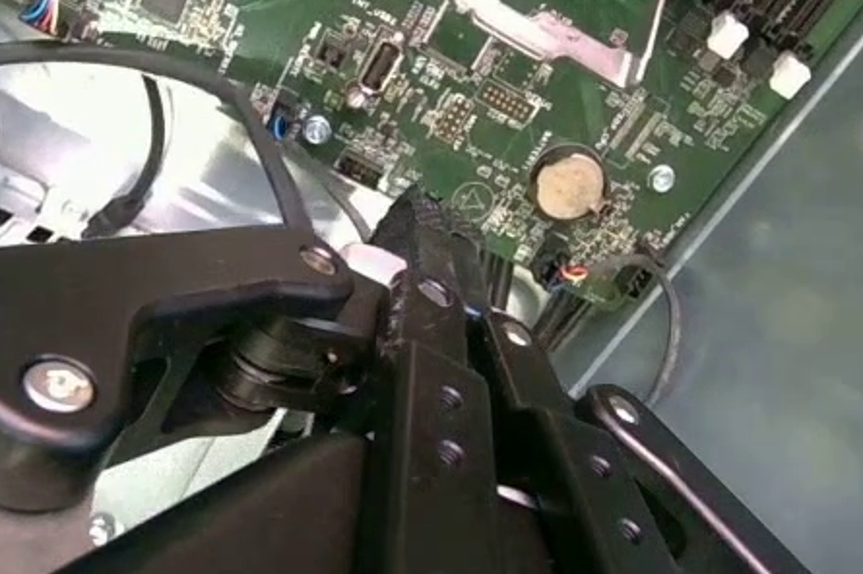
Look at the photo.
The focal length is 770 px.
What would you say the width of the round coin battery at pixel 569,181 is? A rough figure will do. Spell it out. two centimetres
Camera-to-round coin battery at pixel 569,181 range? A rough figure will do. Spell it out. twenty-two centimetres
